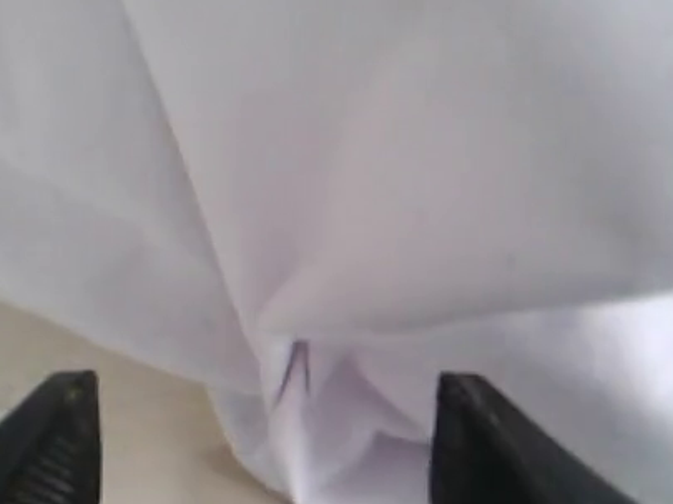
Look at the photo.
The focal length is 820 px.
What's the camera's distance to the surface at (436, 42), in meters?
Depth: 0.198 meters.
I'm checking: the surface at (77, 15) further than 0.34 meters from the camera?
No.
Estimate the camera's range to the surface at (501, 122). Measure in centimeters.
It's about 20.7 centimeters away.
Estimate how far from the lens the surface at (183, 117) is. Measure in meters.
Roughly 0.212 meters.
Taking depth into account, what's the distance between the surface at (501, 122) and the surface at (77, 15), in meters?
It comes to 0.109 meters.
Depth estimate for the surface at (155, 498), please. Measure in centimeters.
It's 27.7 centimeters away.
